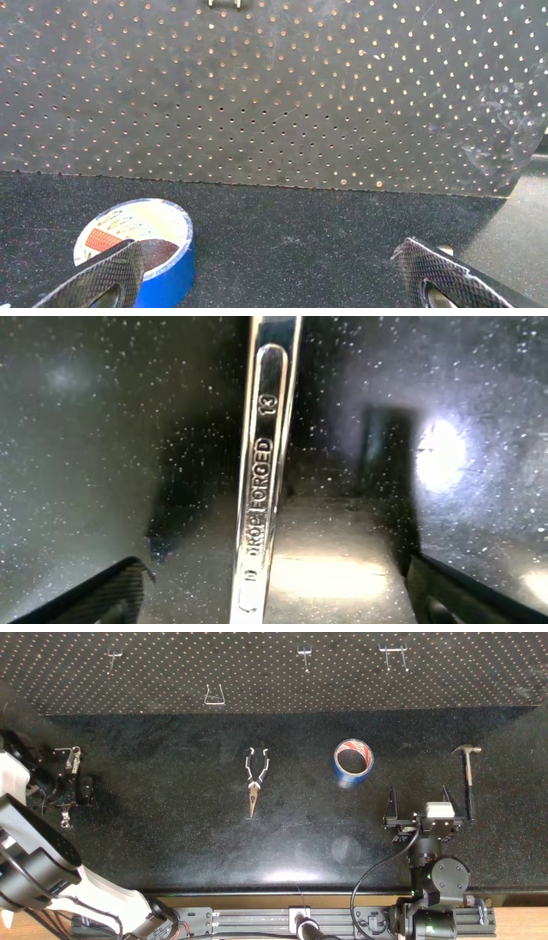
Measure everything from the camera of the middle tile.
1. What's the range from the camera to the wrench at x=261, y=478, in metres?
Depth: 0.080m.
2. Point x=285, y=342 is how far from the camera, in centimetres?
That's 6.7cm.
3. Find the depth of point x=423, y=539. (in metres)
Looks like 0.092m.
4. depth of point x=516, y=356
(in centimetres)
About 6.8cm from the camera.
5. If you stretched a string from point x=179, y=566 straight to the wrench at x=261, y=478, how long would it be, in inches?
It comes to 2.0in.
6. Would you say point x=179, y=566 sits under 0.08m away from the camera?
No
